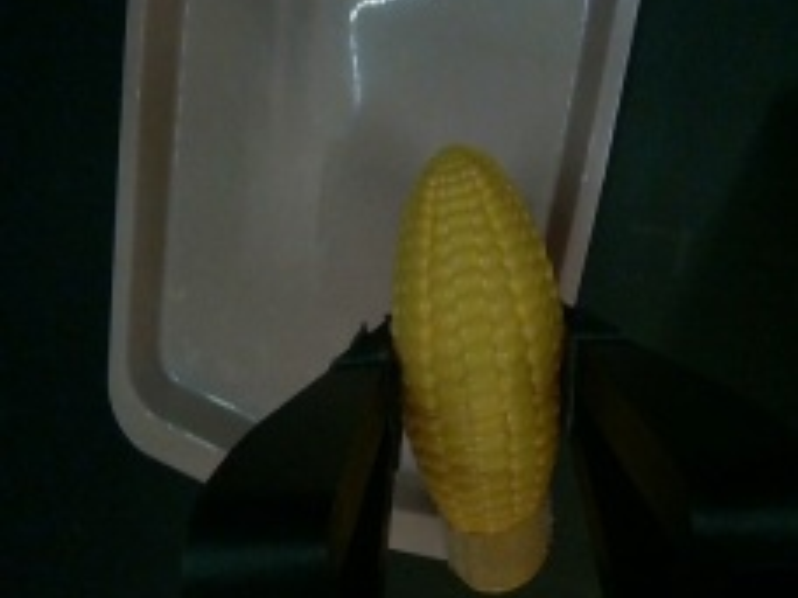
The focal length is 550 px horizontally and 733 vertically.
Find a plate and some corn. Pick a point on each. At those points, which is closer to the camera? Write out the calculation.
Plate: at (299, 138), depth: about 18.4 cm
Corn: at (474, 347), depth: about 11.0 cm
Comparison: 11.0 < 18.4
Answer: corn
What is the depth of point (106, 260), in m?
0.202
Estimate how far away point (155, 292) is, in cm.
19.1
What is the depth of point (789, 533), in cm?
7.1
